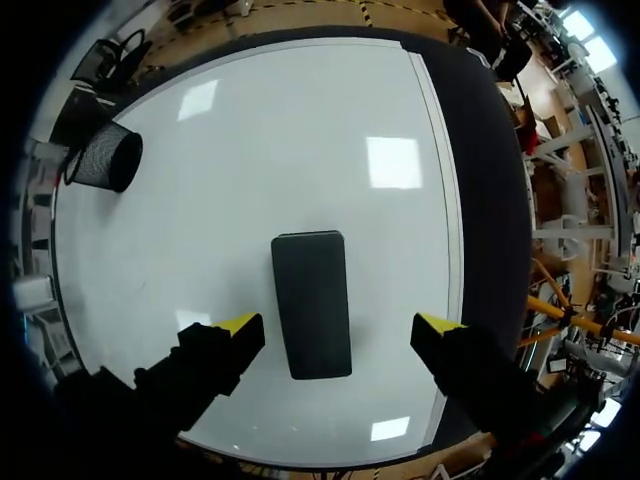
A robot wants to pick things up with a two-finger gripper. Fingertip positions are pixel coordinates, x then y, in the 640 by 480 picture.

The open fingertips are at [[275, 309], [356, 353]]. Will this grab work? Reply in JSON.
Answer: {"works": true}

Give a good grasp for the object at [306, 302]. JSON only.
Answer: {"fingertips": [[273, 305], [359, 299]]}

